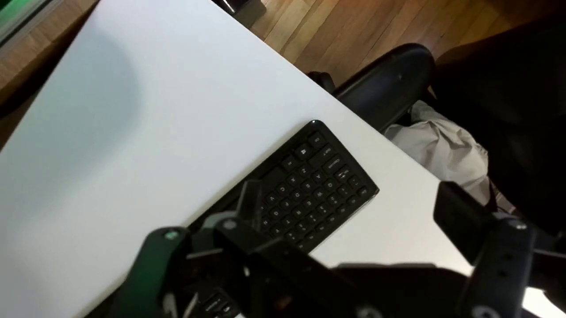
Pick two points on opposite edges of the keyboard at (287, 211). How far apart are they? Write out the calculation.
Actual span ≈ 13.6 cm
Endpoints: (252, 171), (317, 245)
Span in the image = √((317 - 252)² + (245 - 171)²) = 98 px
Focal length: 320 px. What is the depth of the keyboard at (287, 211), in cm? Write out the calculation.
Depth = focal length × actual span / span in the image = 320 × 13.6 / 98 = 44.4 cm
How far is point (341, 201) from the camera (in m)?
0.447
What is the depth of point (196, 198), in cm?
43.8
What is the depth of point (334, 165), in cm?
43.8
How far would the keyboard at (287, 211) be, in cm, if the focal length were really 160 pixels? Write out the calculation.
Depth = focal length × actual span / span in the image = 160 × 13.6 / 98 = 22.2 cm
